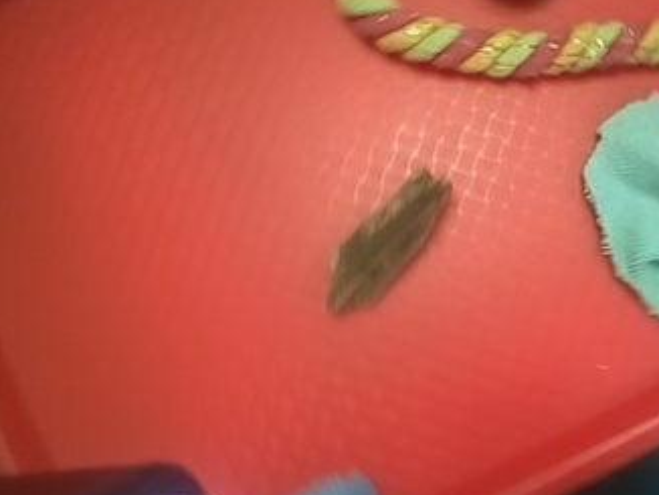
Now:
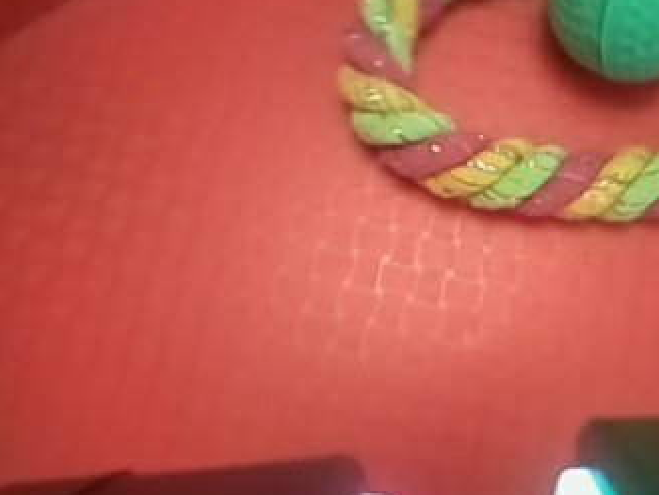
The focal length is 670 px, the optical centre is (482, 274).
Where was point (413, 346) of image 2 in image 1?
[363, 145]
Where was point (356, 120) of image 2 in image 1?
[338, 0]
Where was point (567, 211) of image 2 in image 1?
[463, 66]
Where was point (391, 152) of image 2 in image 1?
[356, 21]
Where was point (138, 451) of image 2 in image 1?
[192, 191]
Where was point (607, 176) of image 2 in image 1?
[488, 45]
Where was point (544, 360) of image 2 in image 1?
[443, 162]
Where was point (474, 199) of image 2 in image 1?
[405, 53]
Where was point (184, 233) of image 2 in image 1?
[233, 64]
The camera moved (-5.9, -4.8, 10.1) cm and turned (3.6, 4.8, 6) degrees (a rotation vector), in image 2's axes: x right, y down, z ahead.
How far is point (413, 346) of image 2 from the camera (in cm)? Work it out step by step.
Same point in image 1: (363, 145)
Lens distortion: small
With the camera's turn undone = (363, 145) rotated by (-3.6, -4.8, -6) degrees = (295, 202)
Shift in y = 202 - 346 = -144 px
Pixels from centre = 202 - 274 = -72 px
Depth = (focal length · move down - pixels from centre · move ahead) / shift = (670 · (-4.8) - (-72) · 10.1) / (-144) = (-3216 - (-727.2)) / (-144) = -2488.8 / (-144) = 17.3 cm
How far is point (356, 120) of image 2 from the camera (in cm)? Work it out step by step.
Same point in image 1: (338, 0)
Lens distortion: small
With the camera's turn undone = (338, 0) rotated by (-3.6, -4.8, -6) degrees = (256, 61)
Shift in x = 256 - 356 = -100 px
Pixels from centre = 256 - 482 = -226 px
Depth = (focal length · move right - pixels from centre · move ahead) / shift = (670 · (-5.9) - (-226) · 10.1) / (-100) = (-3953 - (-2282.6)) / (-100) = -1670.4 / (-100) = 16.7 cm
